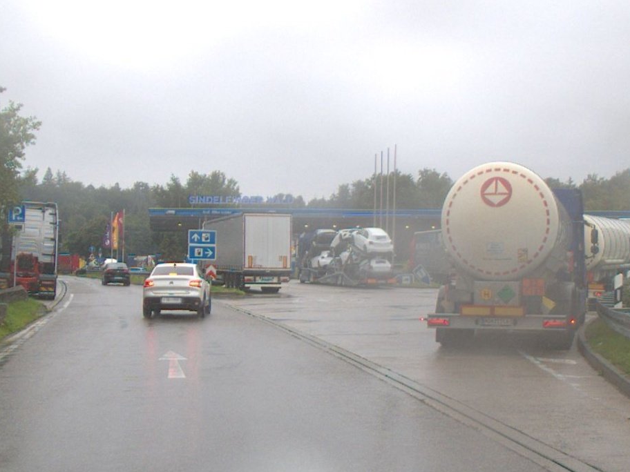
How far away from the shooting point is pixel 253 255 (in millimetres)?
56983

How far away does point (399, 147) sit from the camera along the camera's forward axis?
796 inches

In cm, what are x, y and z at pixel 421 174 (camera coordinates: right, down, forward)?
(190, -105, 2023)

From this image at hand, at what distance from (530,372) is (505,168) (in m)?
5.07

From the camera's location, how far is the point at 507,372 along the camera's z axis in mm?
16153

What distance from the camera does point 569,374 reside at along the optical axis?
52.6 ft

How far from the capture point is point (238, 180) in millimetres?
57256

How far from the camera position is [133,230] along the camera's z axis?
5917 cm

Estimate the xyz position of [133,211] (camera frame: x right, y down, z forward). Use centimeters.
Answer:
(-970, -123, 5928)

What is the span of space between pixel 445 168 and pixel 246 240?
37.2m

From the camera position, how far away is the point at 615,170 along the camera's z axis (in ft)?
63.5

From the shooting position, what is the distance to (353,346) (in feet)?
69.1

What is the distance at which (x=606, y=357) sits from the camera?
61.6 feet

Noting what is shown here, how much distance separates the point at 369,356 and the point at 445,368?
3.10 m

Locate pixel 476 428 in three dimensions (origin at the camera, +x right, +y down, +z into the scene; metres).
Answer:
(1.52, 1.74, 10.59)
